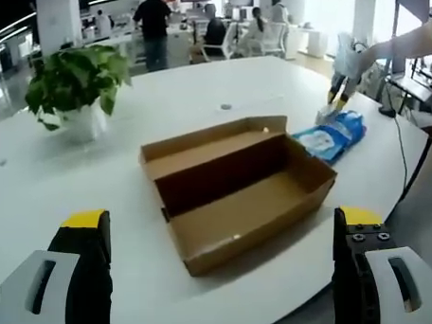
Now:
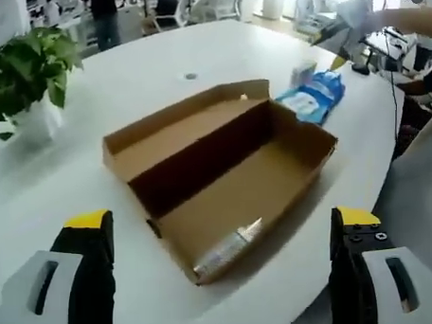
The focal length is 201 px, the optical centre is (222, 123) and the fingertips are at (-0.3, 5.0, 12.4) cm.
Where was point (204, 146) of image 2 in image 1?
[223, 164]
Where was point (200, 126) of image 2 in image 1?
[222, 148]
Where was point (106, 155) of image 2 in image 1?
[141, 160]
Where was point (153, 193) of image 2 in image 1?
[173, 194]
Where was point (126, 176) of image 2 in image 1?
[154, 176]
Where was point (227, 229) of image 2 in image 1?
[226, 234]
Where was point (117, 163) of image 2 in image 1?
[148, 167]
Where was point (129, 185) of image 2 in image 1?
[155, 183]
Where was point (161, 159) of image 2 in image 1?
[185, 167]
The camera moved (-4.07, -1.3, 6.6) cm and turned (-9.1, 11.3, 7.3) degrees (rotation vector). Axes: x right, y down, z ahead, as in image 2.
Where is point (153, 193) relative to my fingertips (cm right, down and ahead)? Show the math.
Match in image 1: (173, 194)
Lens distortion: large, but it has little effect on this depth
With the camera's turn undone = (173, 194) rotated by (9.1, -11.3, -7.3) degrees = (140, 171)
Shift in y = 171 - 193 = -22 px
Pixels from centre = 171 - 123 = 48 px
Depth = (focal length * move down - pixels from centre * move ahead) / shift = (201 * (-1.3) - 48 * 6.6) / (-22) = (-261.3 - 316.8) / (-22) = -578.1 / (-22) = 26.3 cm
Right of the camera ~ -9.8 cm
Down from the camera ~ 10.1 cm
Offset = (right, down, depth) - fingertips = (-9.8, 10.1, 26.3) - (-0.3, 5.0, 12.4) = (-9.5, 5.1, 13.9) cm
Would closing now pinch that exact spot? no
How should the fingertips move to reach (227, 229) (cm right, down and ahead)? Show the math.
Match in image 1: (226, 234)
Lens distortion: too large to triangulate
Estimated depth ~ 26.8 cm
Right of the camera ~ 0.8 cm
Down from the camera ~ 15.8 cm
Offset = (right, down, depth) - fingertips = (0.8, 15.8, 26.8) - (-0.3, 5.0, 12.4) = (1.1, 10.8, 14.4) cm
Would closing now pinch that exact spot? no
